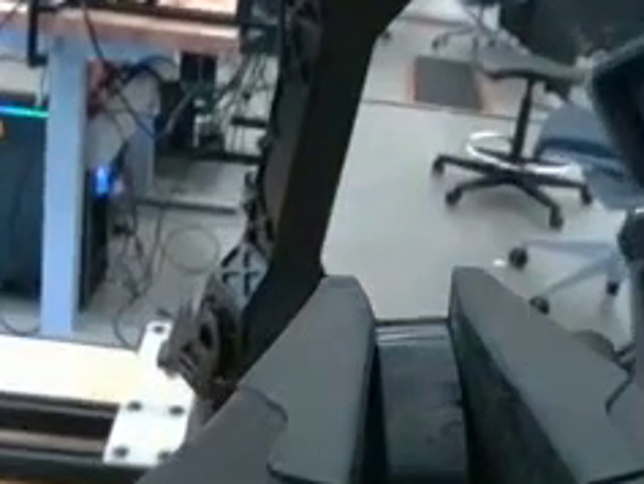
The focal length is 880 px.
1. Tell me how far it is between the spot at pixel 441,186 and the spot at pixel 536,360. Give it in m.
3.29 metres
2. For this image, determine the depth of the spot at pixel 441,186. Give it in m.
3.34 metres
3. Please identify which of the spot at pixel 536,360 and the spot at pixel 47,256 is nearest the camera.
The spot at pixel 536,360
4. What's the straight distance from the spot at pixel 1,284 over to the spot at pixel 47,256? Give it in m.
0.25 metres
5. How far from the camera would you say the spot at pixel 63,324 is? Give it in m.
2.22 metres
